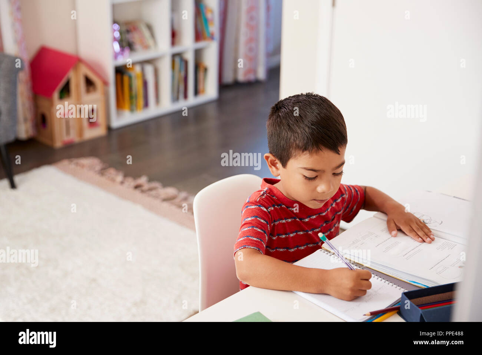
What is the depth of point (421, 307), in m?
0.885
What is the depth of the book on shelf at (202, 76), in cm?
450.0
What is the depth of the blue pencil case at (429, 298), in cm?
89.0
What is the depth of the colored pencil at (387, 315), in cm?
90.9
